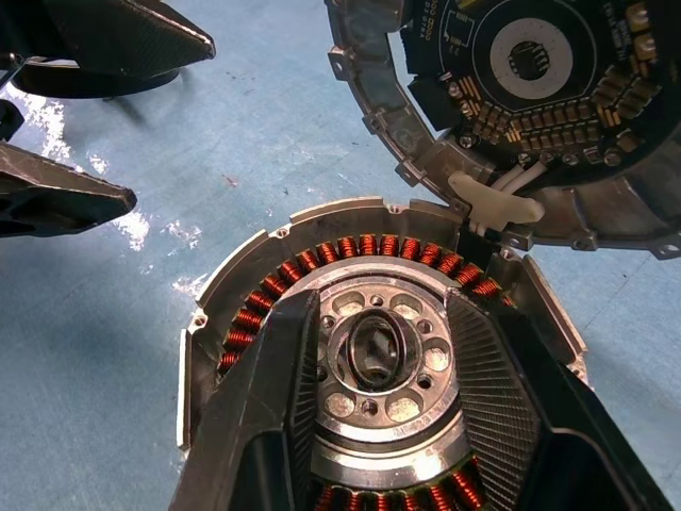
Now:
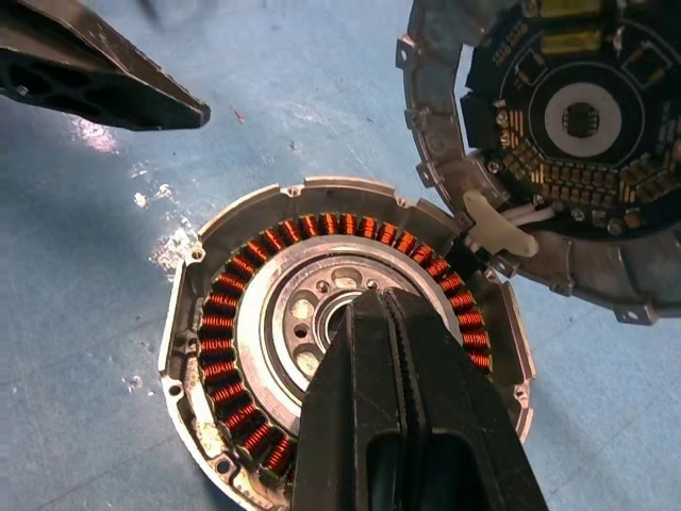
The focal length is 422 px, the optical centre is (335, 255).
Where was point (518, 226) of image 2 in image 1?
[513, 193]
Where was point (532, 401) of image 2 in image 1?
[606, 379]
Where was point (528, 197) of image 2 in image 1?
[513, 159]
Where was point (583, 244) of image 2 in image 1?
[586, 188]
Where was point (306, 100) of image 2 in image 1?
[291, 145]
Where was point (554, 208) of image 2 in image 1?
[543, 160]
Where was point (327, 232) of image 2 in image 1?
[326, 262]
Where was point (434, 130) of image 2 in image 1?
[397, 127]
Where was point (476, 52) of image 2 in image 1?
[403, 36]
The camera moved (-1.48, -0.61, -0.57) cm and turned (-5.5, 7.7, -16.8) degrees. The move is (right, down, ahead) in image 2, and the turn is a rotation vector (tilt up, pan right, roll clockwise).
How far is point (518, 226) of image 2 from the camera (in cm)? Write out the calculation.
In image 1: (513, 193)
Lens distortion: small
Corrected for the turn = (513, 193) rotated by (5.5, -7.7, 16.8) degrees = (467, 200)
Disparity in x = 467 − 518 = -51 px
Pixels from centre = 467 − 335 = 132 px
Depth = (focal length × move right − pixels from centre × move ahead) / disparity = (422 × (-1.48) − 132 × (-0.57)) / (-51) = (-624.56 − (-75.24)) / (-51) = -549.32 / (-51) = 10.8 cm
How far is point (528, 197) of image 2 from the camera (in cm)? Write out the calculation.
In image 1: (513, 159)
Lens distortion: small
Corrected for the turn = (513, 159) rotated by (5.5, -7.7, 16.8) degrees = (478, 168)
Disparity in x = 478 − 528 = -50 px
Pixels from centre = 478 − 335 = 143 px
Depth = (focal length × move right − pixels from centre × move ahead) / disparity = (422 × (-1.48) − 143 × (-0.57)) / (-50) = (-624.56 − (-81.51)) / (-50) = -543.05 / (-50) = 10.9 cm
